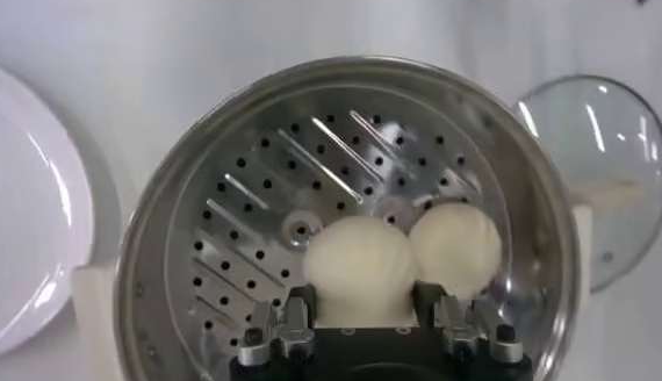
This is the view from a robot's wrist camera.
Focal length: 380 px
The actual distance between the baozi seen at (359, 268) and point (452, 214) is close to 97 millimeters.
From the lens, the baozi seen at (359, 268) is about 230 millimeters away.
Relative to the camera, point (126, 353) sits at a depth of 223 millimeters.
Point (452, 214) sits 285 millimeters from the camera.
